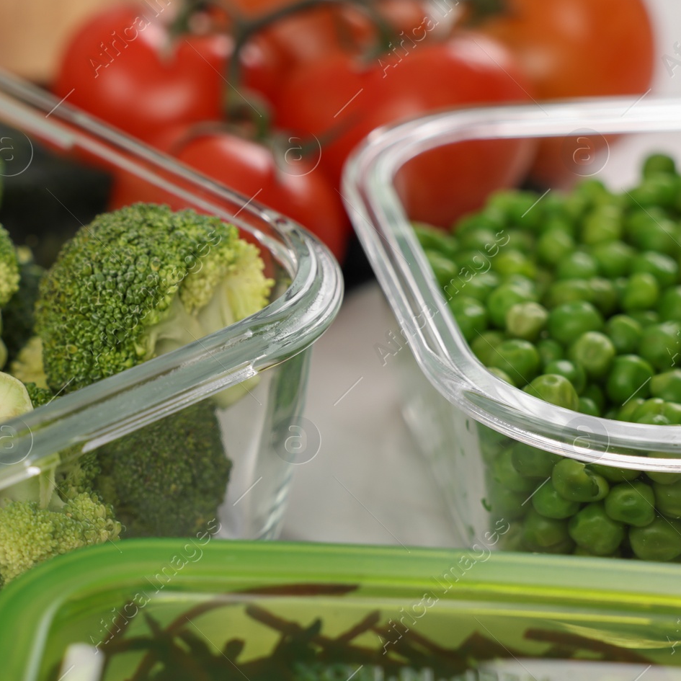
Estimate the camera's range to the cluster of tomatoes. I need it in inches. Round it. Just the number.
15
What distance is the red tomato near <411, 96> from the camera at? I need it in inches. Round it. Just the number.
15
